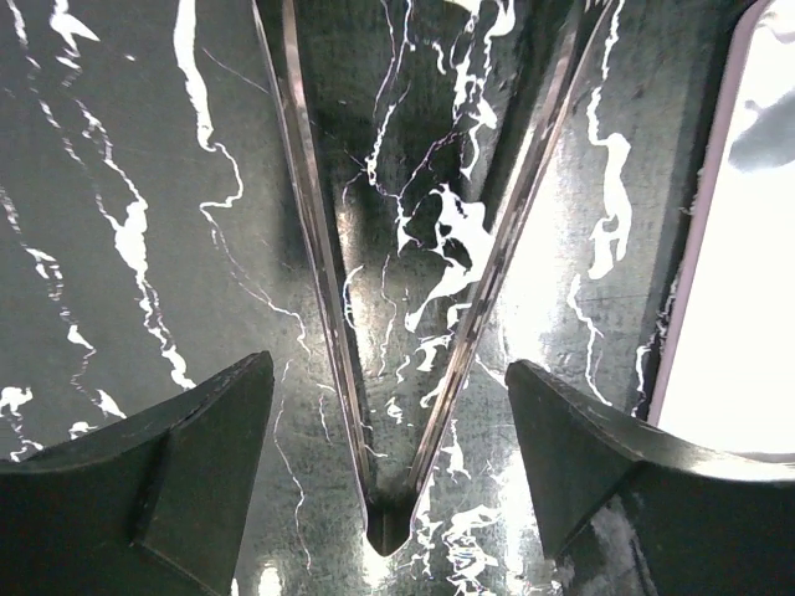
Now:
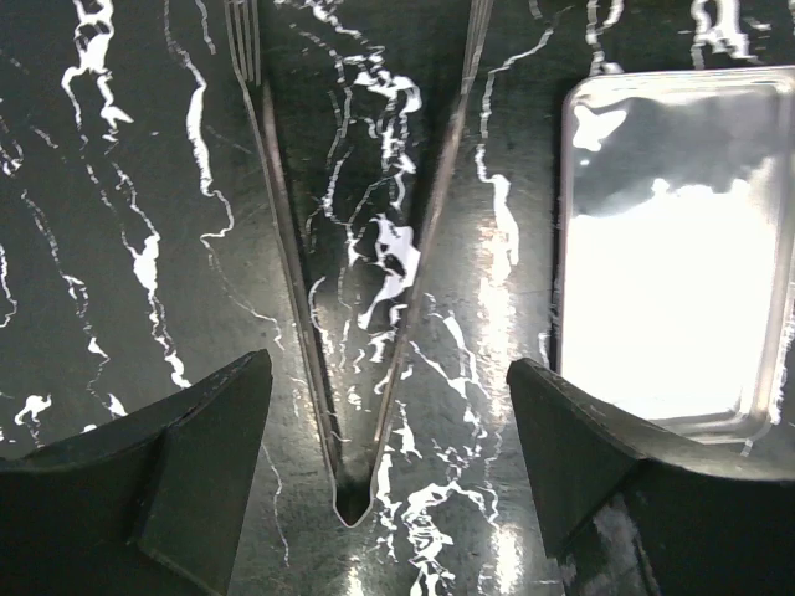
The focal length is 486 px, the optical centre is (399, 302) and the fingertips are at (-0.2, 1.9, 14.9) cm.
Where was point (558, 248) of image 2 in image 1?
[686, 240]
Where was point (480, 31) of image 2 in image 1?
out of view
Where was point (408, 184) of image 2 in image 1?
[485, 143]
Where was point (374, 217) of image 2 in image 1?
[435, 189]
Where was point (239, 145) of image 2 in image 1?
[248, 80]
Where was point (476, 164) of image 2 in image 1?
[587, 118]
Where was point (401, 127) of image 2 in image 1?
[485, 58]
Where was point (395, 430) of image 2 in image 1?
[443, 448]
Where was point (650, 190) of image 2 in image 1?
out of view
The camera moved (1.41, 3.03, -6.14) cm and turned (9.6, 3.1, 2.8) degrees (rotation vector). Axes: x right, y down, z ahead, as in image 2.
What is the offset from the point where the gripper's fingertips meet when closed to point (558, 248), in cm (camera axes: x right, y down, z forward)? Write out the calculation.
In image 1: (686, 240)
Lens distortion: small
Corrected for the turn = (686, 240) rotated by (-9.6, -3.1, -2.8) degrees = (648, 310)
Parallax in x = 648 - 558 = 90 px
Pixels from centre = 648 - 399 = 249 px
Depth = (focal length * move right - pixels from centre * move ahead) / parallax = (486 * 1.41 - 249 * (-6.14)) / 90 = (685.26 - (-1528.86)) / 90 = 2214.12 / 90 = 24.6 cm
Right of the camera = (x - centre x) * depth / focal length = (558 - 399) * 24.6 / 486 = 8.0 cm
Down from the camera = (y - centre y) * depth / focal length = (248 - 302) * 24.6 / 486 = -2.7 cm
From the fingertips = (right, down, depth) - fingertips = (8.0, -2.7, 24.6) - (-0.2, 1.9, 14.9) = (8.2, -4.6, 9.7) cm
Would closing now pinch that exact spot? no
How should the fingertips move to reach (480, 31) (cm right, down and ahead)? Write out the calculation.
In image 1: out of view, so can't triangulate
Depth by eye ~ 22.1 cm
Right of the camera ~ 3.7 cm
Down from the camera ~ -12.5 cm
From the fingertips = (right, down, depth) - fingertips = (3.7, -12.5, 22.1) - (-0.2, 1.9, 14.9) = (3.9, -14.4, 7.2) cm
Would closing now pinch that exact spot? no
